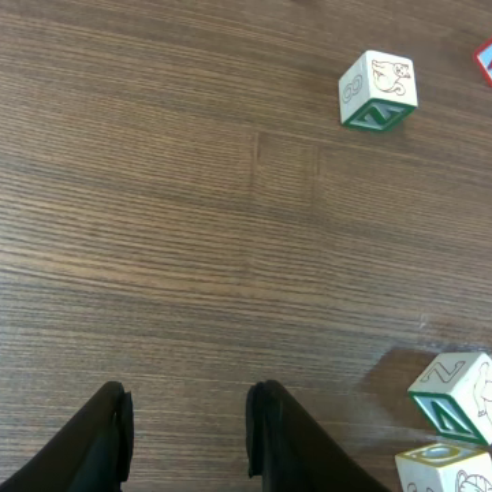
Depth-wise, along the approach, the dove cube at (x=466, y=398) lies in front of the fingers by 7.8 centimetres.
To line up with the dove cube at (x=466, y=398), the gripper must shift right.
